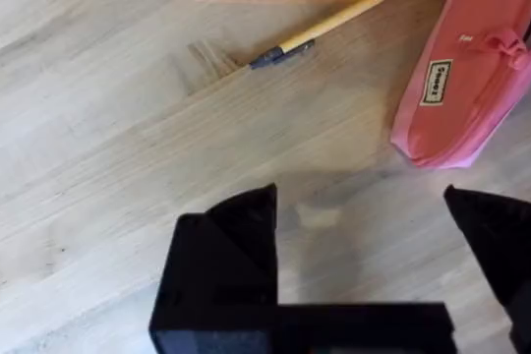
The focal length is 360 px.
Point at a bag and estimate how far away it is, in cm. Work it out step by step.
Position in the image: (480, 64)
Opposite edges: (424, 49), (523, 95)
Span in the image = sqrt((523 - 424)^2 + (95 - 49)^2) = 109 px
Actual span: about 8.0 cm
Depth = focal length * actual span / span in the image = 360 * 8.0 / 109 = 26.4 cm
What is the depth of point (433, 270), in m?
0.32
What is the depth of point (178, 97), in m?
0.35
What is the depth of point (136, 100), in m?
0.35
